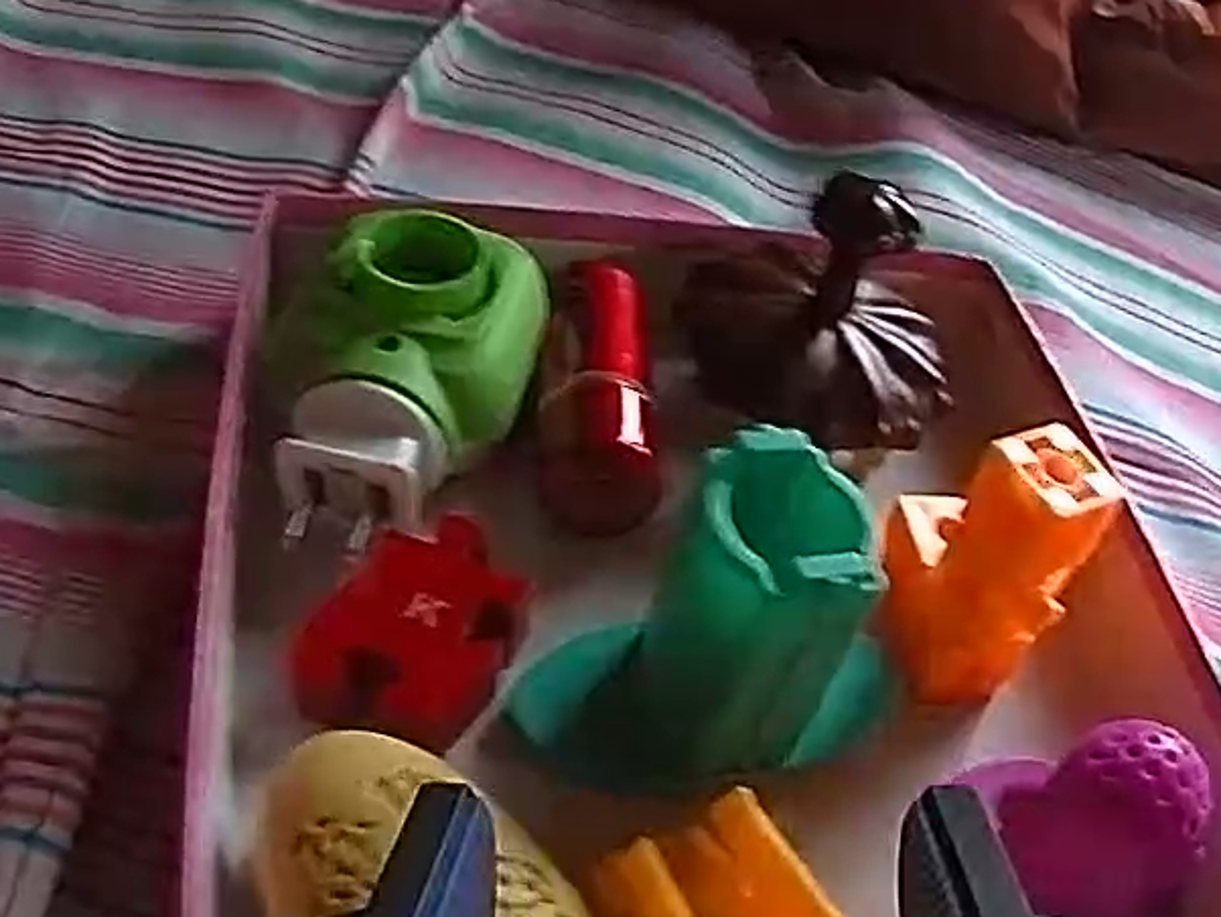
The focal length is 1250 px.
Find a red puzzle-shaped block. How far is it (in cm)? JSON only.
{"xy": [410, 629], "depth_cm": 21.3}
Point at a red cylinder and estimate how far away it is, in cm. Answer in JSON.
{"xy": [603, 396], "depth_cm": 25.4}
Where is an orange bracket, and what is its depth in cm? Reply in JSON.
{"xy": [988, 569], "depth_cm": 22.7}
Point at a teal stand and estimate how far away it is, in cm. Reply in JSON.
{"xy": [745, 629], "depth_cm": 19.3}
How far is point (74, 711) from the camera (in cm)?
19.5
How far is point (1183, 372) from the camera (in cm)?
37.7
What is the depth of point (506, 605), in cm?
22.3
